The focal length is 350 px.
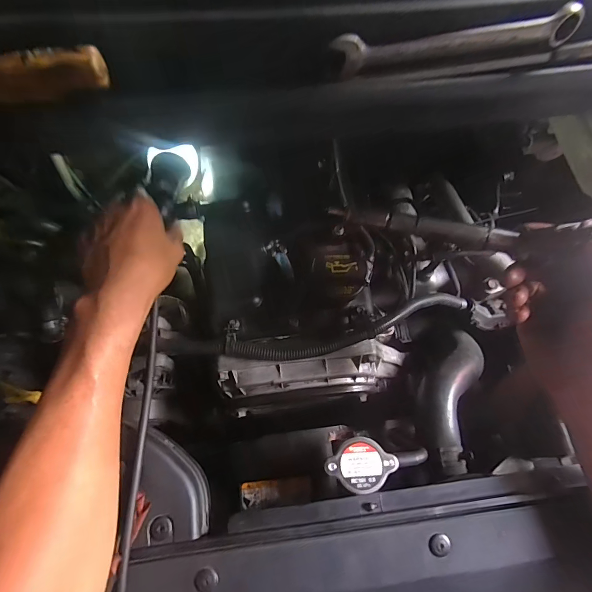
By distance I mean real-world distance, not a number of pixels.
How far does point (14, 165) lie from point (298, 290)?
554 millimetres

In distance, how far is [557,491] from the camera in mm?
311

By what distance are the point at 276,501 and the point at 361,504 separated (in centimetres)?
11.6

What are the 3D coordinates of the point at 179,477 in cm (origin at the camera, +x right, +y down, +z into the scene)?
(-10.1, 15.9, 30.2)

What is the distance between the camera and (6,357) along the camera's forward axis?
523 mm

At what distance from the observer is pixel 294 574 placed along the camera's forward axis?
0.29 metres

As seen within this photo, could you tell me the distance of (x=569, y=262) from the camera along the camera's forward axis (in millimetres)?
254

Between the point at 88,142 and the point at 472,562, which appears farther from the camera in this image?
the point at 88,142

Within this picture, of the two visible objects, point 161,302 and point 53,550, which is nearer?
point 53,550

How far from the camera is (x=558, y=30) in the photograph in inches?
8.97

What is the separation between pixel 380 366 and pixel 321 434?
4.27 inches

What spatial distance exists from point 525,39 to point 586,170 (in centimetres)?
22.0

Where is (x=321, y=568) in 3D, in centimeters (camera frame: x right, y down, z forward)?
(2.2, 23.2, 29.4)

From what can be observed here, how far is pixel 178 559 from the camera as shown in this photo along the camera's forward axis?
286mm

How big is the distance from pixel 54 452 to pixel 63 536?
5.1 cm

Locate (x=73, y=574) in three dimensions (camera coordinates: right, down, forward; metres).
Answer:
(-0.140, 0.176, 0.217)

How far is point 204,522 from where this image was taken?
30.5cm

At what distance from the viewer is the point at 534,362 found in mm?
303

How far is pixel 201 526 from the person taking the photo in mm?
301

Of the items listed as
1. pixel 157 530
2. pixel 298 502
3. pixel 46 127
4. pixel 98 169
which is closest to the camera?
pixel 157 530

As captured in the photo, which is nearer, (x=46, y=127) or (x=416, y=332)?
(x=416, y=332)

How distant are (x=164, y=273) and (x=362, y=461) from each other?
0.786 ft

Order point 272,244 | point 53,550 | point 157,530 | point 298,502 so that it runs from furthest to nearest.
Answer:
1. point 272,244
2. point 298,502
3. point 157,530
4. point 53,550
